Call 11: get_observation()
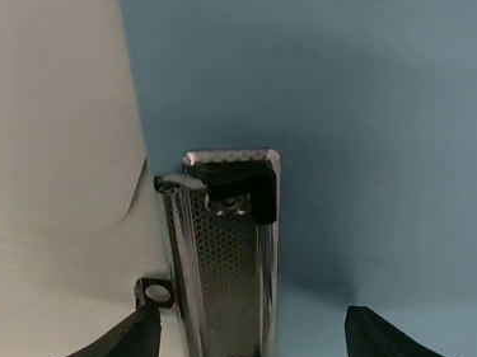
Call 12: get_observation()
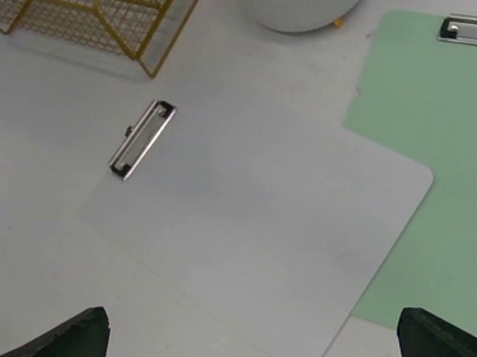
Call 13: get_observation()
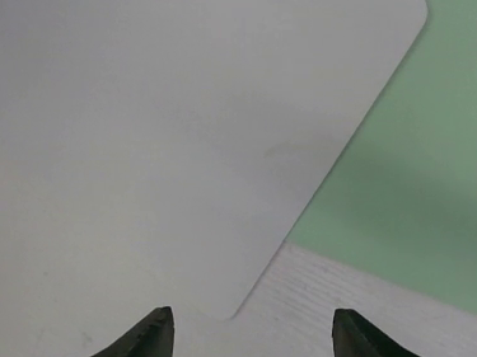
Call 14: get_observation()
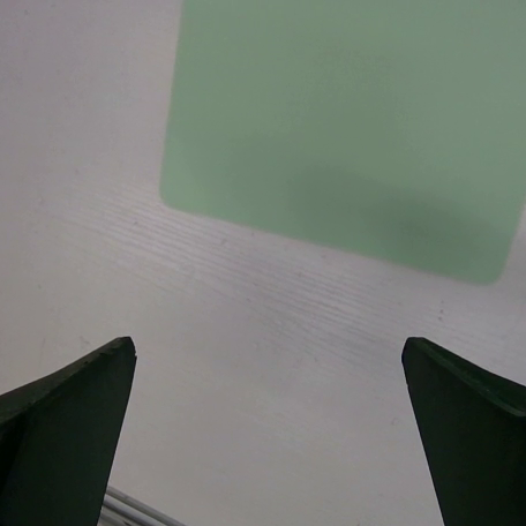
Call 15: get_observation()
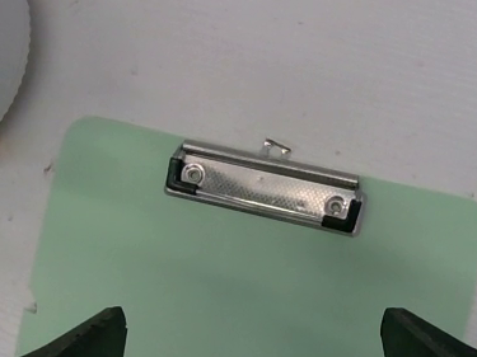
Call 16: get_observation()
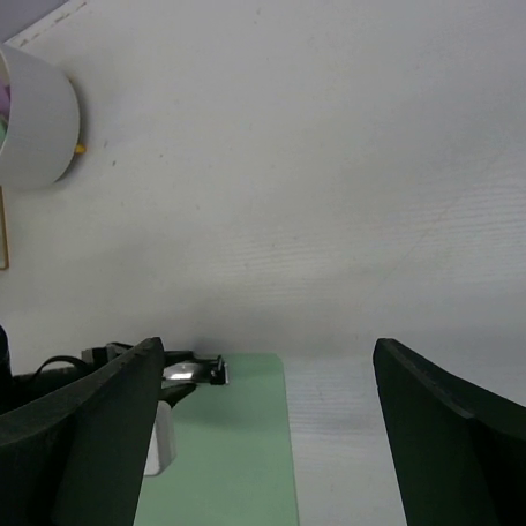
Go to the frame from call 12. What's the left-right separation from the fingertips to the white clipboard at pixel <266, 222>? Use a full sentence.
The side offset from the fingertips to the white clipboard at pixel <266, 222> works out to 1.2 cm right.
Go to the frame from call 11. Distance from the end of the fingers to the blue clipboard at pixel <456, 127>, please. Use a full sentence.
The straight-line distance between the gripper tips and the blue clipboard at pixel <456, 127> is 7.7 cm.
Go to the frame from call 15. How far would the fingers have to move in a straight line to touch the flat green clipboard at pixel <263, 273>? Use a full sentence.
The flat green clipboard at pixel <263, 273> lies roughly 10.0 cm from the fingertips.
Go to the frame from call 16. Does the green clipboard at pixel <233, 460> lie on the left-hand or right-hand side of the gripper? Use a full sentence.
For alignment with the green clipboard at pixel <233, 460>, the direction of travel is left.
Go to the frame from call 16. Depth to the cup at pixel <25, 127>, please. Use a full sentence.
The cup at pixel <25, 127> has a depth from the camera of 44.9 cm.
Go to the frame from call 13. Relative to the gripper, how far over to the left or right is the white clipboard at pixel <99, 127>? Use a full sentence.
For the fingers to line up with the white clipboard at pixel <99, 127>, the hand should shift 9.7 cm left.
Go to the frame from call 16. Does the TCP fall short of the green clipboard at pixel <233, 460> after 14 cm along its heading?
no
